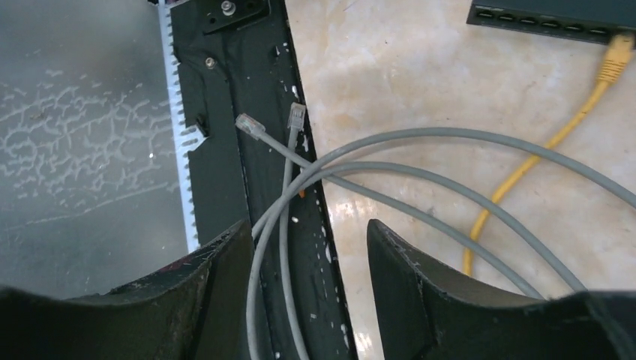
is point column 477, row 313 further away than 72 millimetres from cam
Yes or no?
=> No
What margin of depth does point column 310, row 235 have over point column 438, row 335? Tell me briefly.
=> My estimate is 202 millimetres.
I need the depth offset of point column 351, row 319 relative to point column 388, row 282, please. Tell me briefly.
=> That's about 145 millimetres.
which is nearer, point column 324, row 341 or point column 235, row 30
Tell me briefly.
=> point column 324, row 341
